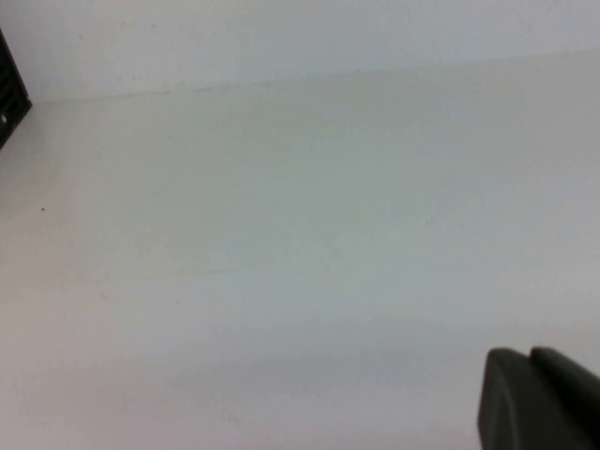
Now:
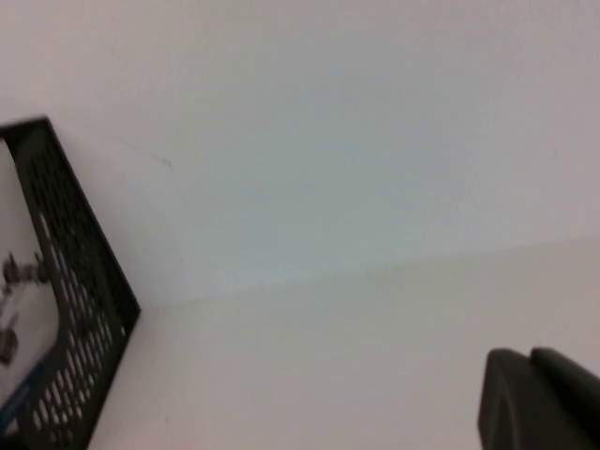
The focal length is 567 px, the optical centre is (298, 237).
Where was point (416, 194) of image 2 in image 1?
out of view
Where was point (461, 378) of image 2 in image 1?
[394, 167]
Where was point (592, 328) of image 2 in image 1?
[547, 130]
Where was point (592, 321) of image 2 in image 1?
[548, 123]
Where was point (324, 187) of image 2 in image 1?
out of view
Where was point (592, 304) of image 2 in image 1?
[550, 109]
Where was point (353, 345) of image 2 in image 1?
[276, 136]
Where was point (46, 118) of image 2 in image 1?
out of view
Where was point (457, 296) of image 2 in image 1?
[400, 98]
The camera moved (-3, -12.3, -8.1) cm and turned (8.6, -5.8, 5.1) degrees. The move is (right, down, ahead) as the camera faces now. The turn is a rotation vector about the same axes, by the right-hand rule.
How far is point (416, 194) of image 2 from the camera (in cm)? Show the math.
In image 1: out of view, so can't triangulate
Estimated depth ≈ 62.2 cm
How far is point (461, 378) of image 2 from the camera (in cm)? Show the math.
In image 1: (394, 167)
Lens distortion: small
Without the rotation = (394, 167) rotated by (-8.6, 5.8, -5.1) degrees = (450, 241)
Shift in y = 241 − 378 = -137 px
Pixels from centre = 241 − 237 = 4 px
Depth = (focal length × move down − pixels from centre × move ahead) / shift = (567 × (-12.3) − 4 × (-8.1)) / (-137) = (-6974.1 − (-32.4)) / (-137) = -6941.7 / (-137) = 50.7 cm
